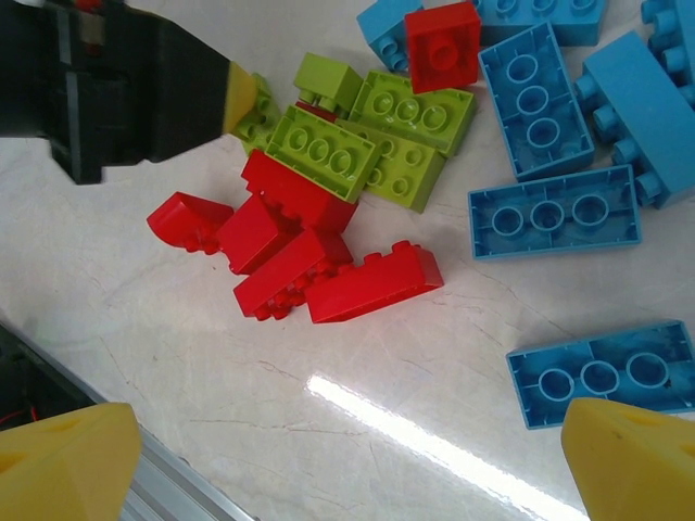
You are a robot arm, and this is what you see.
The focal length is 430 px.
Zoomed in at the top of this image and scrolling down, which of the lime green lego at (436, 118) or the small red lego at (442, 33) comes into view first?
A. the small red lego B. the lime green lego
A
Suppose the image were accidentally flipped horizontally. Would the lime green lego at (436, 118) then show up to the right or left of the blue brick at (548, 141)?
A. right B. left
A
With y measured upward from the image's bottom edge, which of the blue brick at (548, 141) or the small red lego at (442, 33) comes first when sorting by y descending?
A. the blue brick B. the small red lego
B
